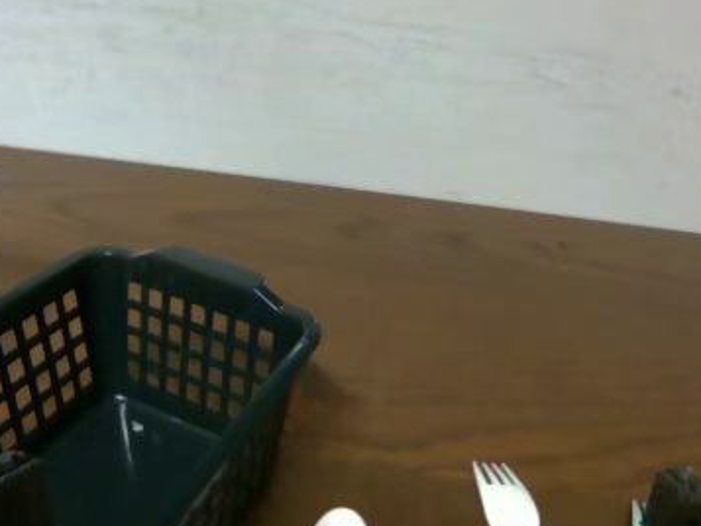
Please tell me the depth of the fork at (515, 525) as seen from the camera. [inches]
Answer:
About 11.6 inches.
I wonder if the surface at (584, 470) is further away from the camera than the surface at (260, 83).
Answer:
Nope.
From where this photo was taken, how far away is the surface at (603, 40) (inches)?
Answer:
About 20.8 inches.
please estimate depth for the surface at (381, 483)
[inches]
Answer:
About 12.2 inches.
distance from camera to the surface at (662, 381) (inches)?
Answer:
About 16.1 inches.
